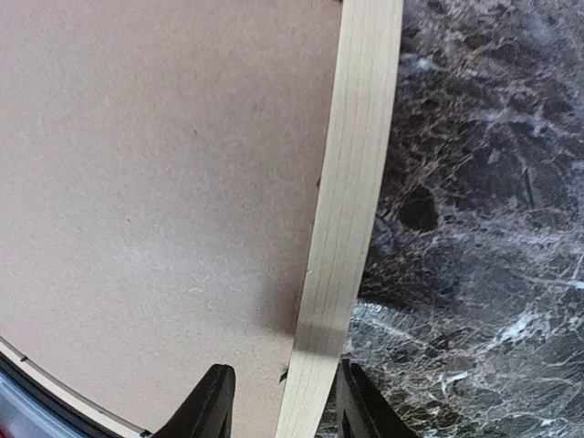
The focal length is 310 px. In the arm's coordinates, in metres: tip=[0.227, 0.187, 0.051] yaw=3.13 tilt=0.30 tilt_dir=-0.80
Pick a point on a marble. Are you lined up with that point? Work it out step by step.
Marble: pixel (467, 335)
Spot straight below the gripper: (294, 348)
Error right in the image ≈ 0.076 m
Error up in the image ≈ -0.007 m (measured parallel to the ground, though from here the point appears above the landing spot)
Image right, in the arm's axes = (cos(yaw), sin(yaw)) = (cos(3.13), sin(3.13)) = (-1.000, 0.012)
Image up, in the arm's axes = (-sin(yaw), cos(yaw)) = (-0.012, -1.000)
Move = error right · image right + error up · image up = 0.076 · (-1.000, 0.012) + (-0.007) · (-0.012, -1.000) = (-0.076, 0.008) m
Goal = tip + move = (0.227, 0.187) + (-0.076, 0.008) = (0.151, 0.195) m
Distance to move = √((-0.076)² + 0.008²) = 0.076 m
Lined up (within 0.02 m)? 0.076 ≥ 0.02, so no
